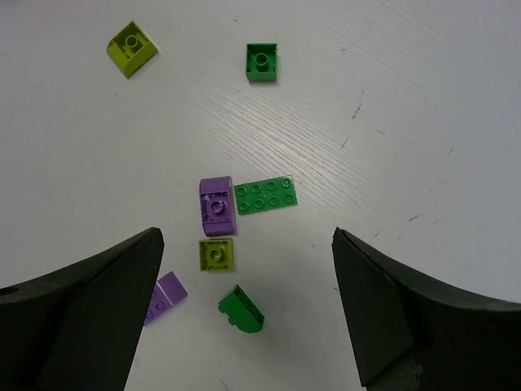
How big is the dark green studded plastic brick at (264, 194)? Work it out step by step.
Actual size ~ 6.3 cm
Edges: (236, 200), (294, 189)
Apparent size = sqrt((294 - 236)**2 + (200 - 189)**2) = 59 px
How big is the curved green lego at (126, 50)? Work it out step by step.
Actual size ~ 4.4 cm
Edges: (114, 62), (145, 35)
Apparent size = sqrt((145 - 114)**2 + (62 - 35)**2) = 41 px
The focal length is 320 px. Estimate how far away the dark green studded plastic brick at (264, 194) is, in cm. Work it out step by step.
Depth = focal length * actual size / apparent size = 320 * 6.3 / 59 = 34.2 cm
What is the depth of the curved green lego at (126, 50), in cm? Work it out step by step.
Depth = focal length * actual size / apparent size = 320 * 4.4 / 41 = 34.3 cm
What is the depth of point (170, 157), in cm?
35.5
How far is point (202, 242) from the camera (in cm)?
33.1
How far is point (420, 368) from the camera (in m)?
0.071
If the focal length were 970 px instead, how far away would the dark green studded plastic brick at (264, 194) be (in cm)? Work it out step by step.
Depth = focal length * actual size / apparent size = 970 * 6.3 / 59 = 103.6 cm
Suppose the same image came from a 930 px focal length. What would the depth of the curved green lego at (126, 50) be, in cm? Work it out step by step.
Depth = focal length * actual size / apparent size = 930 * 4.4 / 41 = 99.8 cm
